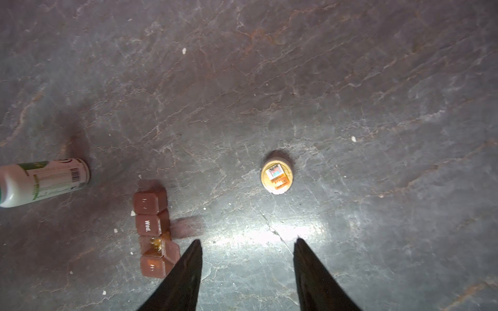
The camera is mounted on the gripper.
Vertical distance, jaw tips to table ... 0.13 m
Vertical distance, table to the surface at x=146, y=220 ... 0.02 m
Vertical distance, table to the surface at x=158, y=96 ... 0.00 m
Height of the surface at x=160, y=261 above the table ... 0.02 m
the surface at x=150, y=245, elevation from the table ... 0.02 m
